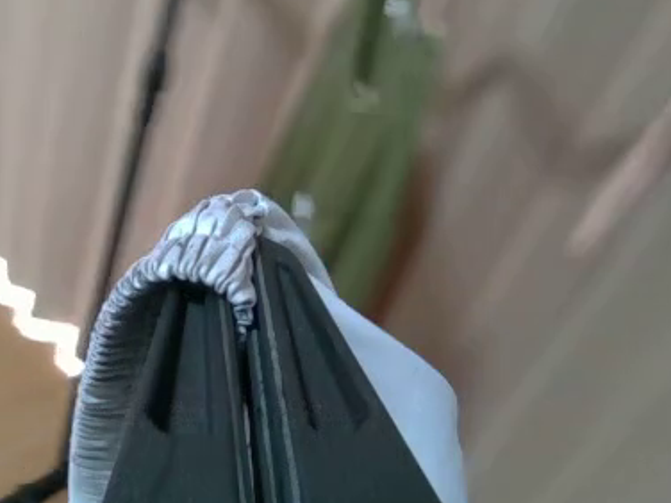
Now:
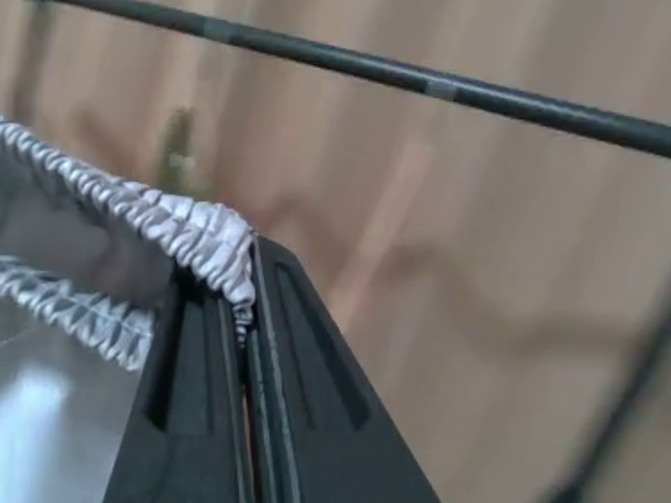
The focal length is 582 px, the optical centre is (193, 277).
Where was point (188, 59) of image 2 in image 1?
out of view
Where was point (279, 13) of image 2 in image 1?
out of view
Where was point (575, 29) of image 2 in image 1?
out of view
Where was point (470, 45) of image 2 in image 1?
out of view
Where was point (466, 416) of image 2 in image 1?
out of view
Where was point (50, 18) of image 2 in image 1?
out of view
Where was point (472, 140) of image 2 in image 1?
out of view
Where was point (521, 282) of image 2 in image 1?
out of view
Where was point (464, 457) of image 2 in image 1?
out of view
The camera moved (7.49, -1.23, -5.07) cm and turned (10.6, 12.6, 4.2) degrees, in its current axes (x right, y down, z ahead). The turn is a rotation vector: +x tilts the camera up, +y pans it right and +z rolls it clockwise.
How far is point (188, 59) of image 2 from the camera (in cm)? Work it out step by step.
Match in image 1: out of view, so can't triangulate
Depth by eye ~ 78.0 cm
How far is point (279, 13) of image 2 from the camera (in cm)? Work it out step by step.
Match in image 1: out of view, so can't triangulate
Depth by eye ~ 71.4 cm
